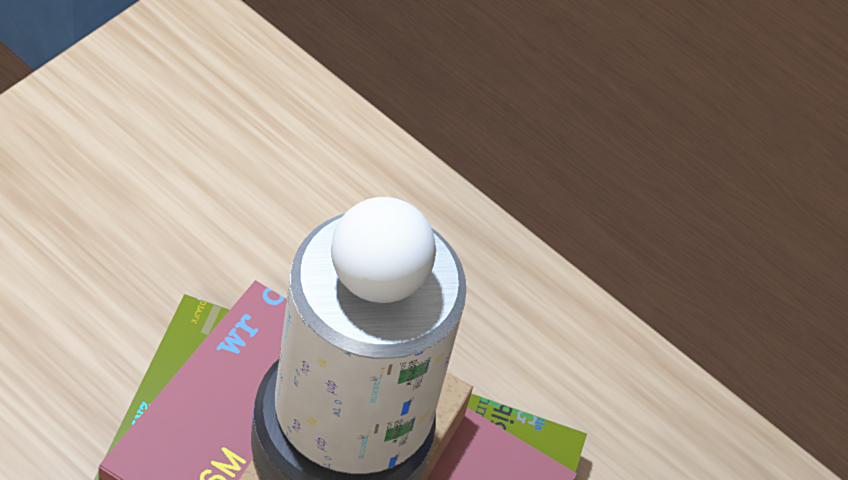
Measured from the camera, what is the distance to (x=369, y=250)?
74.0cm

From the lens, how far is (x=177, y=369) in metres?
0.956

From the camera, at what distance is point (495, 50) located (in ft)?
7.815

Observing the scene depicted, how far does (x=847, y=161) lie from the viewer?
235.2cm

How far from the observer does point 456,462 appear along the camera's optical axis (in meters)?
0.933

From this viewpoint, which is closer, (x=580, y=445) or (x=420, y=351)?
(x=420, y=351)

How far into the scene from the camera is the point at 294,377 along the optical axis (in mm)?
807

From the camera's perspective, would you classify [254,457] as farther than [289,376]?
Yes

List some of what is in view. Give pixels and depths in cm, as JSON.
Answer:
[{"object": "ball", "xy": [383, 250], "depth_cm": 73.9}]

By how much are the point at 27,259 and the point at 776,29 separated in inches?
64.19

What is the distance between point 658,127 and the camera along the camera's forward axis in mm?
2344

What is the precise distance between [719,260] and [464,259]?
1.237 m

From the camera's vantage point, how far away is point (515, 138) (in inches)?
90.75

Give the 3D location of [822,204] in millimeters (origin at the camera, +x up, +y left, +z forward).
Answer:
(44, -491, 2308)

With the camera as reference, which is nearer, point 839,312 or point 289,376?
point 289,376

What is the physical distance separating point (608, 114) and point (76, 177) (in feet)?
4.508

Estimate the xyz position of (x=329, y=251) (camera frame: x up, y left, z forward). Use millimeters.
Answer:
(-5, 39, 783)

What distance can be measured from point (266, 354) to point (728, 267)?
4.447 feet
